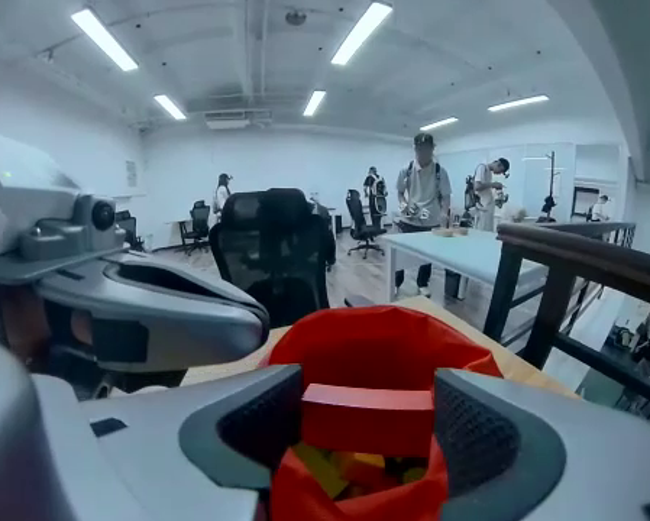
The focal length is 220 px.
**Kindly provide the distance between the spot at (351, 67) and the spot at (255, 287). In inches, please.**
170.8 in.

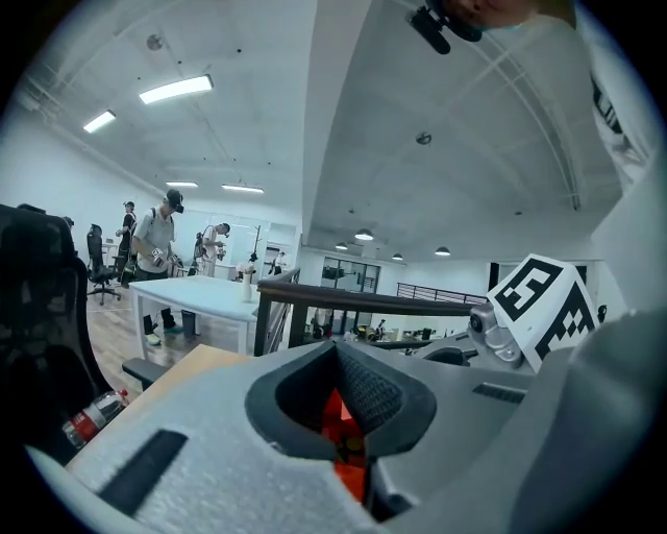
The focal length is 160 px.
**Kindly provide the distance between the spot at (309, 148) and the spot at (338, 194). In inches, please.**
120.7 in.

